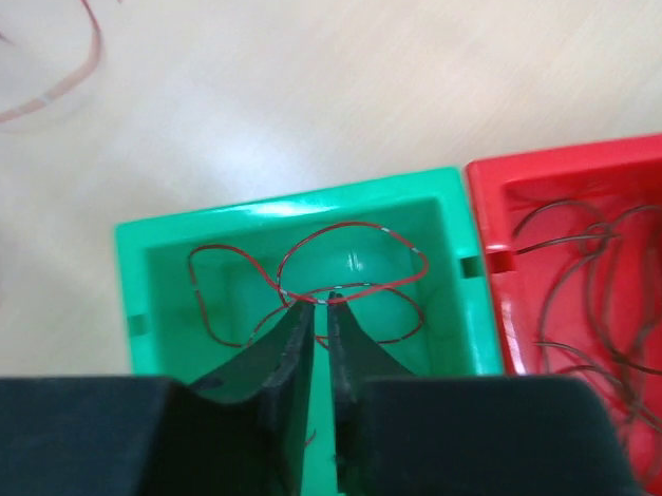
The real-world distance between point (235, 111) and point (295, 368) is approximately 179 millimetres.
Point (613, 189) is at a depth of 189 millimetres.
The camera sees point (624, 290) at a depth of 204 millimetres.
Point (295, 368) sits 82 millimetres from the camera.
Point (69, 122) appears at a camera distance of 229 millimetres.
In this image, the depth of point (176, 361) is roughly 149 millimetres.
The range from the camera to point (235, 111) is 226 millimetres.
